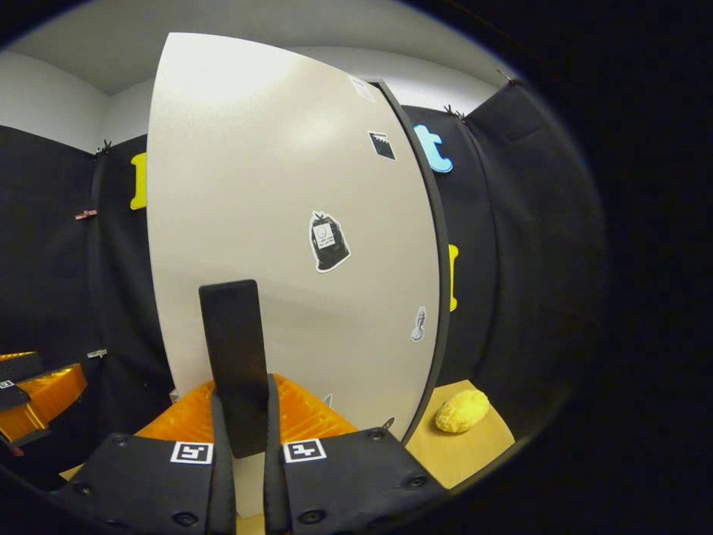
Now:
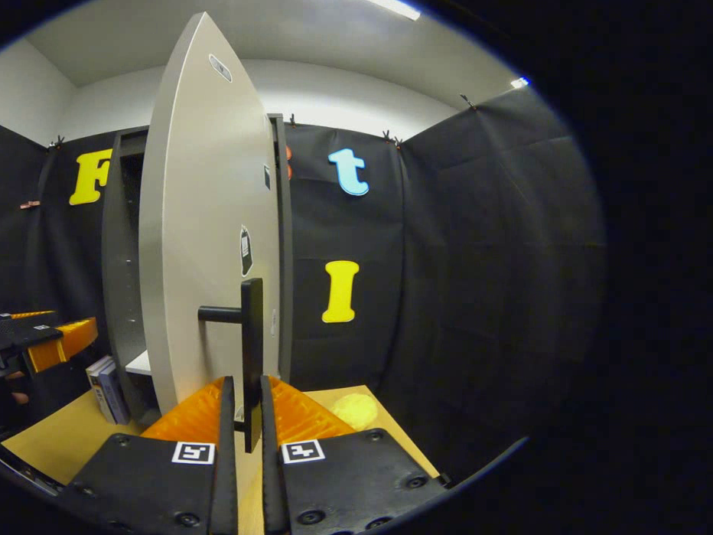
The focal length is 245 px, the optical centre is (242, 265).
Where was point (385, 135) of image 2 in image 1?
[448, 109]
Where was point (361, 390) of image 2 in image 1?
[467, 386]
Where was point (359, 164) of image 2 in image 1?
[437, 140]
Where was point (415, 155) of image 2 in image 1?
[482, 129]
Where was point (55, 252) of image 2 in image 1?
[123, 263]
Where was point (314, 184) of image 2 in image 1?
hidden
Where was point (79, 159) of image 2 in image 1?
[134, 161]
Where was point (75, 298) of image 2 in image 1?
[147, 310]
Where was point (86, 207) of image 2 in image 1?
hidden
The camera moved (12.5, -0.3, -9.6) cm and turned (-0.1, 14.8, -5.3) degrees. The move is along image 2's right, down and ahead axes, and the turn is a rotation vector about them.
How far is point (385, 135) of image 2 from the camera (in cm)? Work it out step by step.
Match in image 1: (448, 109)
Lens distortion: too large to triangulate
Estimated depth ≈ 91.2 cm
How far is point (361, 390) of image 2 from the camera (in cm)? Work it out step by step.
Match in image 1: (467, 386)
Lens distortion: too large to triangulate
Estimated depth ≈ 72.9 cm
